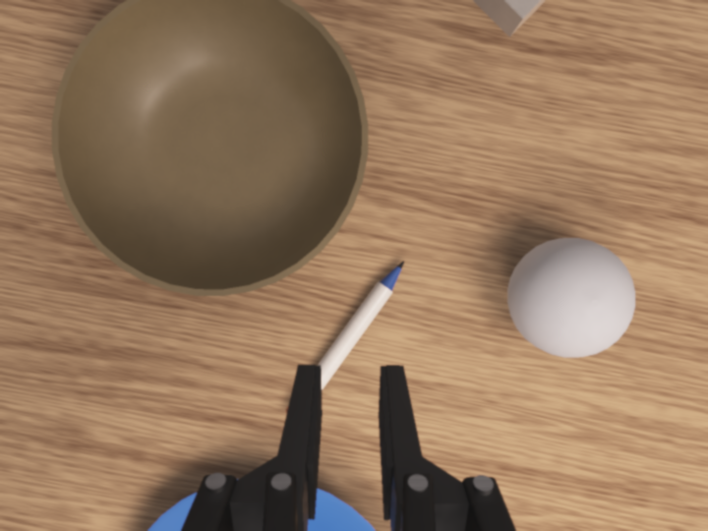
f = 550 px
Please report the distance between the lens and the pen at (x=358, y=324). 0.283 m
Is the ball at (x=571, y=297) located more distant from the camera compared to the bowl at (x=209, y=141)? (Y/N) N
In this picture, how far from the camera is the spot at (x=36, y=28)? 0.288 m
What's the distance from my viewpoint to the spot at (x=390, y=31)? 0.288 m
